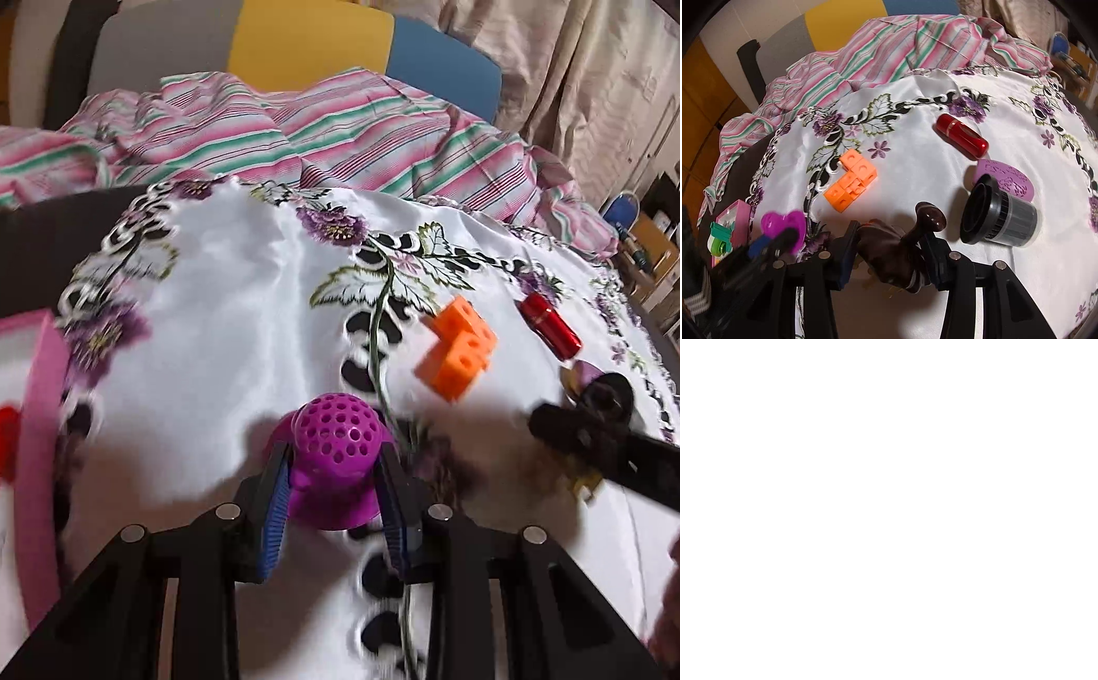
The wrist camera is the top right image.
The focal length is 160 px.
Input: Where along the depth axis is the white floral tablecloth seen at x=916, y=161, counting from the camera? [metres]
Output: Its depth is about 0.178 metres.
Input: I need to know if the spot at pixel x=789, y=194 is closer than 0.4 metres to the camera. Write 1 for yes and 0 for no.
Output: 1
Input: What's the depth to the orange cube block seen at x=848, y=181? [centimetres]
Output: I'd say 15.8 centimetres.
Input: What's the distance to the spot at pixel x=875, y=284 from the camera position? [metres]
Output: Somewhere near 0.123 metres.
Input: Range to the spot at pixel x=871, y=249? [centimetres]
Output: 9.6 centimetres or so.
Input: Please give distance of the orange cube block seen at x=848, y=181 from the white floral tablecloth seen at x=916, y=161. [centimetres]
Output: About 7.7 centimetres.
